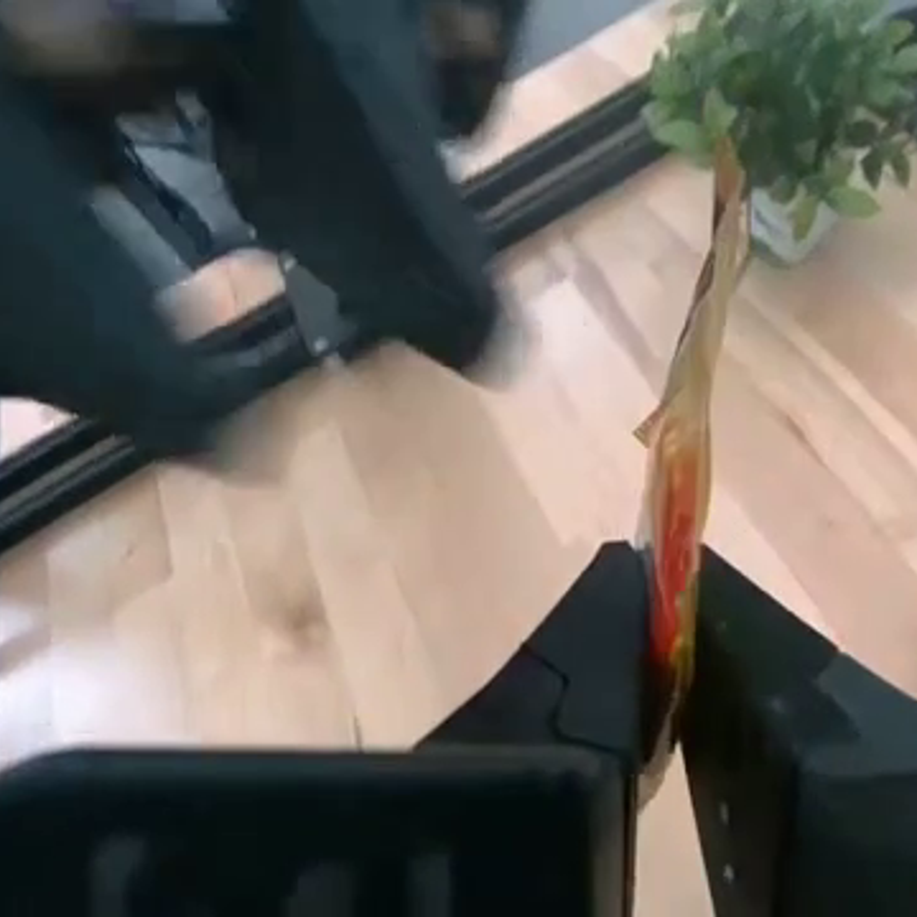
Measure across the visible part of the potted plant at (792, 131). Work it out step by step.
True size ≈ 14.0 cm
Opposite edges: (650, 131), (910, 131)
Size in the image = 910 - 650 = 260 px
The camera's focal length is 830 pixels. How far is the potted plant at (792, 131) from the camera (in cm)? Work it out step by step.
Depth = focal length × true size / size in the image = 830 × 14.0 / 260 = 44.7 cm
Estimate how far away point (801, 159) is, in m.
0.439
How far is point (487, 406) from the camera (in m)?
0.537
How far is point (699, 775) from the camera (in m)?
0.089
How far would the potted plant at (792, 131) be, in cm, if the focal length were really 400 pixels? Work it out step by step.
Depth = focal length × true size / size in the image = 400 × 14.0 / 260 = 21.5 cm
